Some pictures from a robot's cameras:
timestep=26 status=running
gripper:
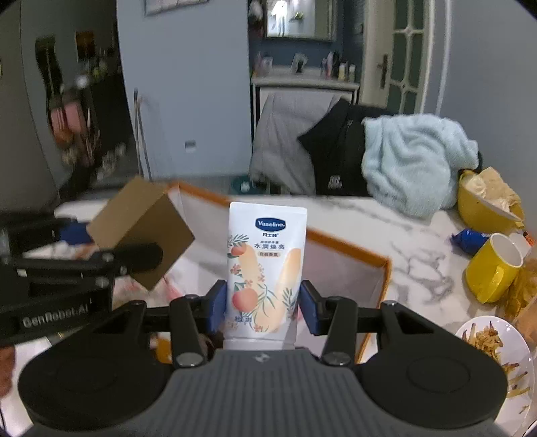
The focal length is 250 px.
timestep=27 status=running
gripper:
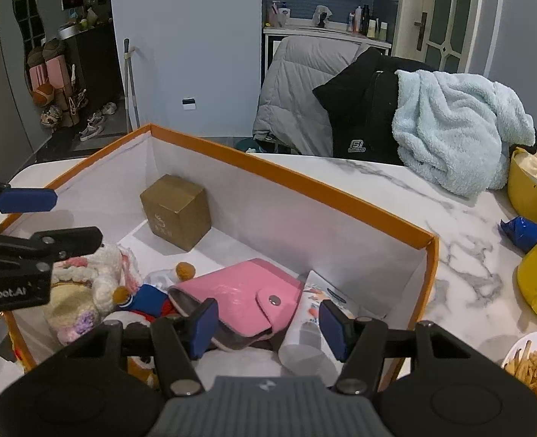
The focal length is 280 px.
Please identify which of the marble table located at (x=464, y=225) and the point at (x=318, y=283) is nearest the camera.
the point at (x=318, y=283)

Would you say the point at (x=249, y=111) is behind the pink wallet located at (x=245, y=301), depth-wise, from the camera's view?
yes

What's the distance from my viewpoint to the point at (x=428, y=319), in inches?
roughly 9.4 in

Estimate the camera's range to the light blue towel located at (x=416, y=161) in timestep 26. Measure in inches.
roughly 17.4 in

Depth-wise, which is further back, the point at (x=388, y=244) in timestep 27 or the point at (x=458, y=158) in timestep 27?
the point at (x=458, y=158) in timestep 27

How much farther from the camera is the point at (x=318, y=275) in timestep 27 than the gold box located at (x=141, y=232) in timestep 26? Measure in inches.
4.2 in

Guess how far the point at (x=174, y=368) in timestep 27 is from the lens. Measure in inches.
roughly 2.4 in

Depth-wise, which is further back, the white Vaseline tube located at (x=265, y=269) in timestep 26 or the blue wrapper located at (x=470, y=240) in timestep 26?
the blue wrapper

